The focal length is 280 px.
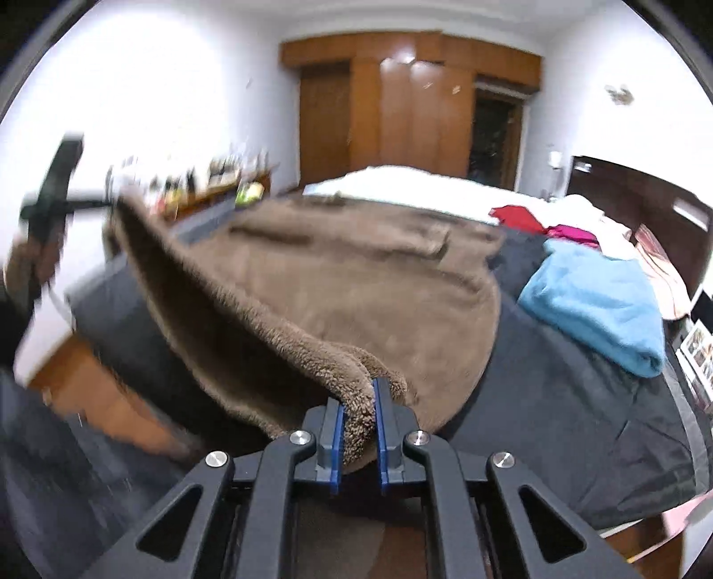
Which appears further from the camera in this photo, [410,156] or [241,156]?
[410,156]

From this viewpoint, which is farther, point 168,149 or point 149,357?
point 168,149

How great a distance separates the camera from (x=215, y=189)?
1.766m

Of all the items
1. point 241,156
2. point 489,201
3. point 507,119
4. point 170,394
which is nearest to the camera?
point 170,394

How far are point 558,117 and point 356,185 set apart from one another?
8.601 feet

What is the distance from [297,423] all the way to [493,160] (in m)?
4.890

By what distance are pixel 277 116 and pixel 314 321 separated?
3.984 meters

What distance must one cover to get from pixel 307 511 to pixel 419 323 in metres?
0.196

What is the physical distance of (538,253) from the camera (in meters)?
0.477

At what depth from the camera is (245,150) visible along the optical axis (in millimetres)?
2499

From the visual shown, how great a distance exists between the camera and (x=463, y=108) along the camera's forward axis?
250.1 cm

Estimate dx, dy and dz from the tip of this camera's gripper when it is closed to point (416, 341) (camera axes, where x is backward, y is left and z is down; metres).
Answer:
(-0.117, -0.050, -0.012)

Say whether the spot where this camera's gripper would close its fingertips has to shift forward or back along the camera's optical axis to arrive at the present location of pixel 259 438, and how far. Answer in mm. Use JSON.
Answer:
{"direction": "forward", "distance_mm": 46}

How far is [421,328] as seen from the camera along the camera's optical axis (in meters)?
0.261

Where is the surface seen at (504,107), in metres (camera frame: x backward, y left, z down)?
(-2.839, -2.159, -3.135)

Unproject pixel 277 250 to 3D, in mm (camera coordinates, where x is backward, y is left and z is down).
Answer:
(-404, 129, -100)

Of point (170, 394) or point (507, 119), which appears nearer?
point (170, 394)

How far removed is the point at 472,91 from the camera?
2.333 meters

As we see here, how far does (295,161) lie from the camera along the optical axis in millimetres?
3787

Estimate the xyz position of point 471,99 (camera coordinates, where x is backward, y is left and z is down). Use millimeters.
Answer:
(-2403, -1355, -2635)

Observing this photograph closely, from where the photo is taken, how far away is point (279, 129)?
308.4cm

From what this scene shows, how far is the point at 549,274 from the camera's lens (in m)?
0.299

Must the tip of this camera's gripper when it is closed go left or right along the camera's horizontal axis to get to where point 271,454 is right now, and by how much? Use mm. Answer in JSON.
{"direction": "left", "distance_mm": 26}

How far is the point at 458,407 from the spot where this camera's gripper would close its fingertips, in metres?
0.098

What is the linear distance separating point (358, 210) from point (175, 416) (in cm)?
50.1

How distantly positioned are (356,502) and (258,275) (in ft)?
0.942

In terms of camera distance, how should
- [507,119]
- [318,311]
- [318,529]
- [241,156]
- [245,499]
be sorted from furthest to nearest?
[507,119], [241,156], [318,311], [318,529], [245,499]
